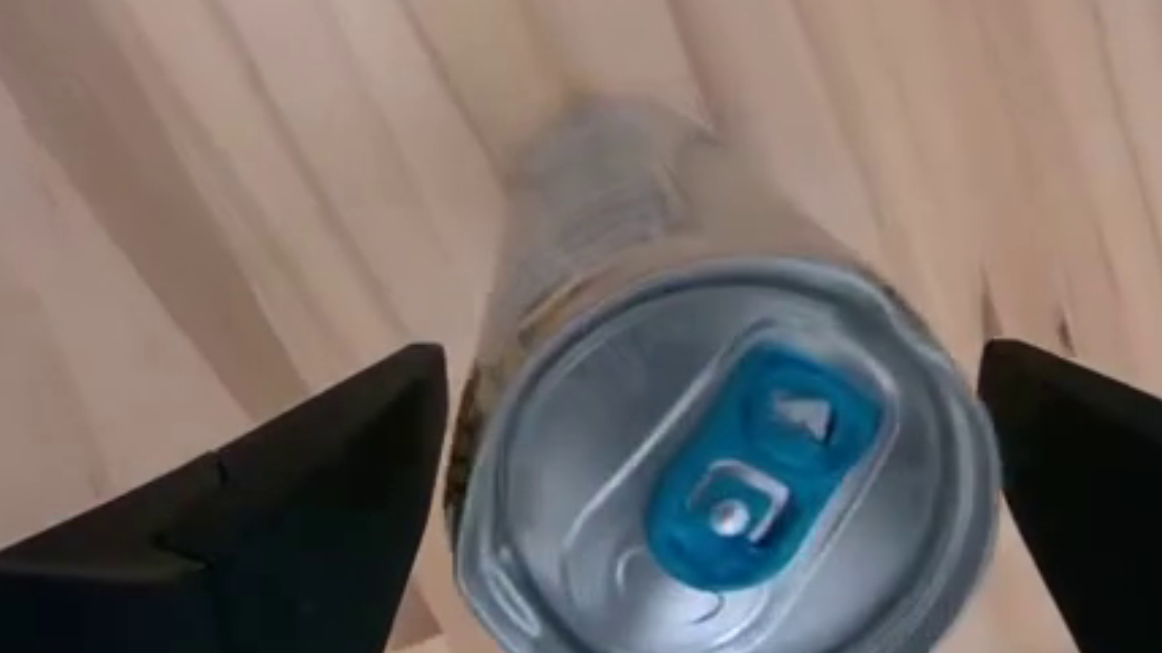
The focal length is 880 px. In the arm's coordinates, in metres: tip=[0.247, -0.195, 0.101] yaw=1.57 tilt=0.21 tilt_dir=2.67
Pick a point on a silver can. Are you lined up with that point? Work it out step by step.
Silver can: at (721, 497)
Where the gripper would land: (728, 370)
Gap right in the image ≈ -0.005 m
Gap up in the image ≈ -0.005 m
Image right, in the arm's axes = (cos(yaw), sin(yaw)) = (cos(1.57), sin(1.57)) = (0.001, 1.000)
Image up, in the arm's axes = (-sin(yaw), cos(yaw)) = (-1.000, 0.001)
Move = gap right × image right + gap up × image up = -0.005 × (0.001, 1.000) + (-0.005) × (-1.000, 0.001) = (0.005, -0.005) m
New position = tip + move = (0.247, -0.195) + (0.005, -0.005) = (0.252, -0.200) m
Length of the move = √(0.005² + (-0.005)²) = 0.007 m
Lined up (within 0.02 m)? 0.007 < 0.02, so yes
